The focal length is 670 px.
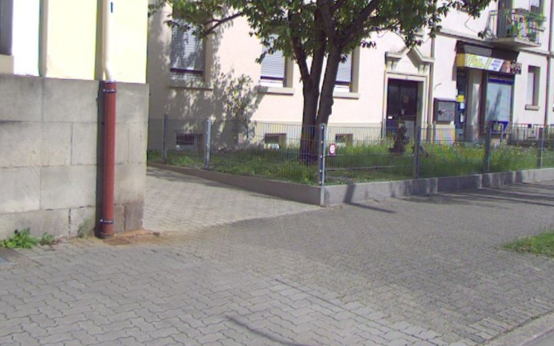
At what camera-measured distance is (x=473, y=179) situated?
1271 cm

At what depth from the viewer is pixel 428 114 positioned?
22.6 metres

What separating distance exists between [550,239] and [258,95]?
10.0 metres

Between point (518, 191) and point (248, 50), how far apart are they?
23.5ft

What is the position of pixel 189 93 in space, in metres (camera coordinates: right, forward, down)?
(-2.02, 15.23, -1.76)

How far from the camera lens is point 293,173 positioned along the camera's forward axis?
10.5 m

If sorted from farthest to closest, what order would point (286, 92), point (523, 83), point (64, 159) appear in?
1. point (523, 83)
2. point (286, 92)
3. point (64, 159)

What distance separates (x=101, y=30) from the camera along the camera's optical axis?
21.9 ft

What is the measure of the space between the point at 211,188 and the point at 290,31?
3.96 m

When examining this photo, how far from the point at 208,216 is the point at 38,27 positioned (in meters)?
3.06

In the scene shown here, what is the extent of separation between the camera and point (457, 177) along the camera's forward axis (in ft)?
40.3

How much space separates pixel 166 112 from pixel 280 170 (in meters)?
2.66

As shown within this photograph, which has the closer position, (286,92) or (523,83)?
(286,92)

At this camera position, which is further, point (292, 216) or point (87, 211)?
point (292, 216)

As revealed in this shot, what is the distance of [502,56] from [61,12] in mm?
21713

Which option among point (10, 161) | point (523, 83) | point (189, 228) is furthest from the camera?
point (523, 83)

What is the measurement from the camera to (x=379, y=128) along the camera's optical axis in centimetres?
2052

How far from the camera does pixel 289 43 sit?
12.7m

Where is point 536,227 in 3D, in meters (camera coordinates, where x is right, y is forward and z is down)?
(3.31, 8.85, 0.67)

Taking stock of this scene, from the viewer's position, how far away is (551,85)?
29177mm

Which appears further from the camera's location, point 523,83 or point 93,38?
point 523,83

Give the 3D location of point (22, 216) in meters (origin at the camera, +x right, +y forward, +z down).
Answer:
(-2.40, 6.20, 0.40)

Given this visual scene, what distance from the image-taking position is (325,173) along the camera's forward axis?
1134cm
